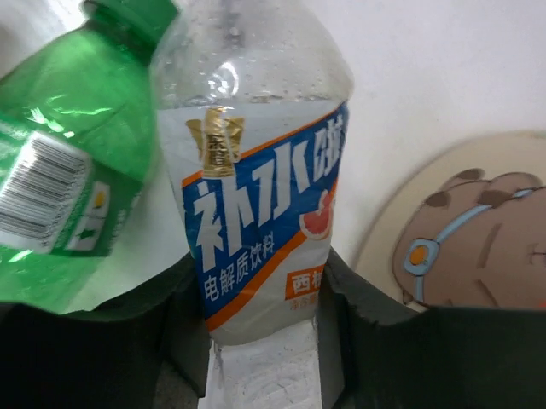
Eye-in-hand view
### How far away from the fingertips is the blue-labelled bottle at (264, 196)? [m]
0.057 m away.

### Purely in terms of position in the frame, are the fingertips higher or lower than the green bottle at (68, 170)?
The fingertips are lower in the frame.

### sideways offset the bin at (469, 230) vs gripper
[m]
Probably 0.083 m to the right.

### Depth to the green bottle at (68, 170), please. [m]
I'd say 0.095 m.

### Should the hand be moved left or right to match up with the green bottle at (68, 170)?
Confirmed: left.

